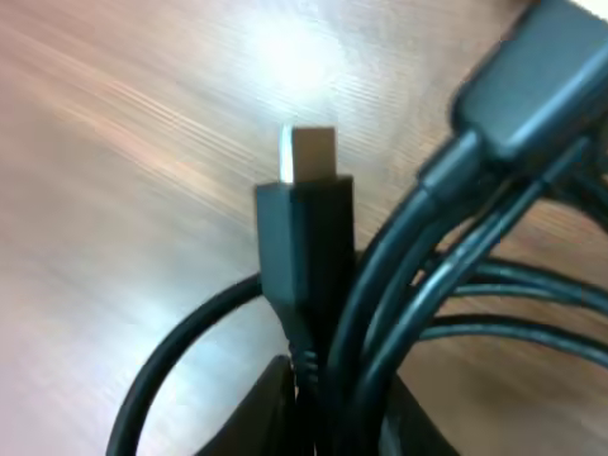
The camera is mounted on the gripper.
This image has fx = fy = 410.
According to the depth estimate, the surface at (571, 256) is 5 in from the camera.
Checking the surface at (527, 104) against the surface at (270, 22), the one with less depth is the surface at (527, 104).
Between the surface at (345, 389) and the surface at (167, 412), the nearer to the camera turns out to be the surface at (345, 389).
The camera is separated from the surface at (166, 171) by 8 in.
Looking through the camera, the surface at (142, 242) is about 8 in away.
